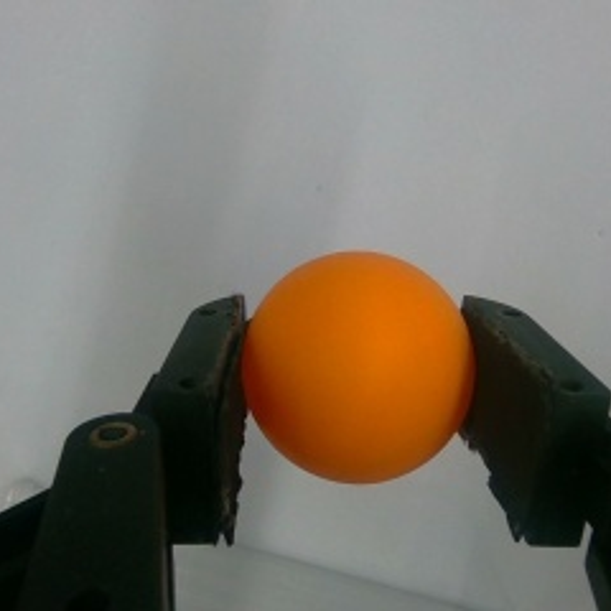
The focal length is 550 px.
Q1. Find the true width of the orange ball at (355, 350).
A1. 3.5 cm

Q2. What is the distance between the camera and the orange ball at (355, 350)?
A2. 7.7 cm

